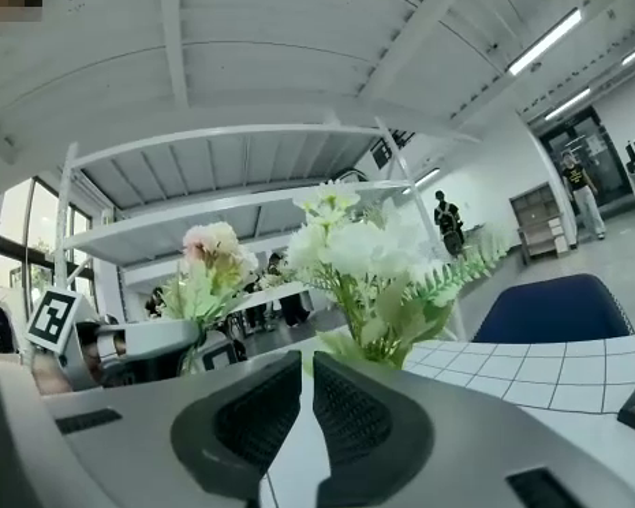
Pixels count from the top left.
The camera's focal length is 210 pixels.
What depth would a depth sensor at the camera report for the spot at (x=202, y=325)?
0.21m
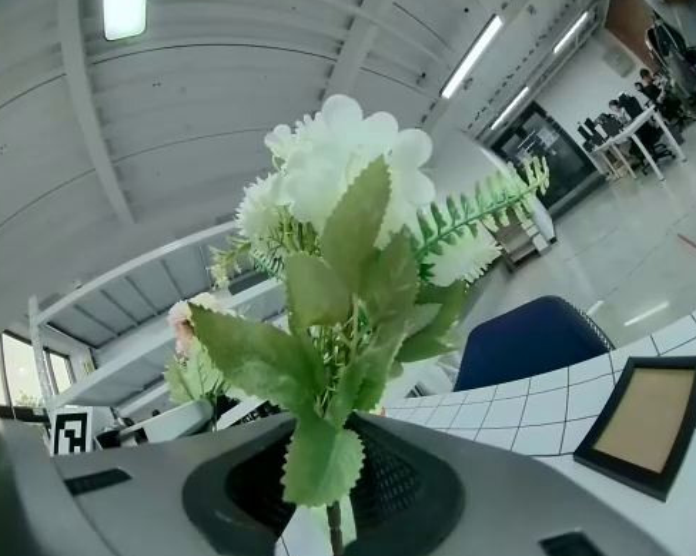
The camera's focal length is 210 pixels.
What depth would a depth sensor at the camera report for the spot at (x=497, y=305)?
2.95m
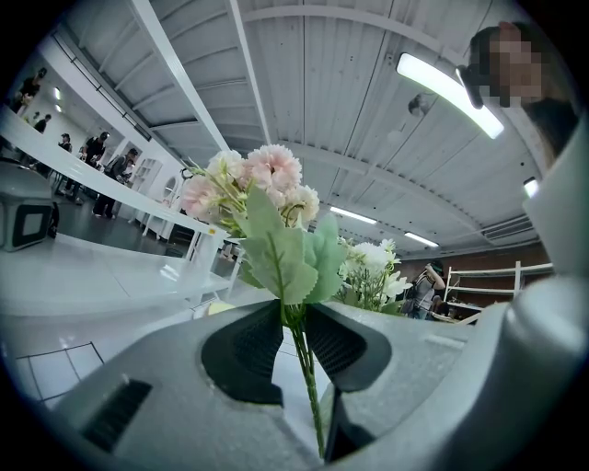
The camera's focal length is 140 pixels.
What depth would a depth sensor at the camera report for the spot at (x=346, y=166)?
2.12m
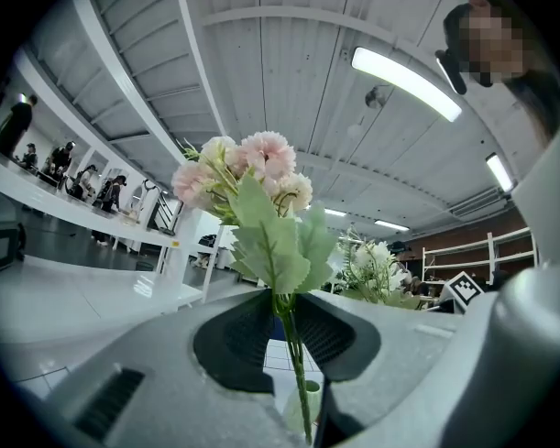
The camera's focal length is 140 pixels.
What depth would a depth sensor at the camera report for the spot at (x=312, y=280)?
0.09m
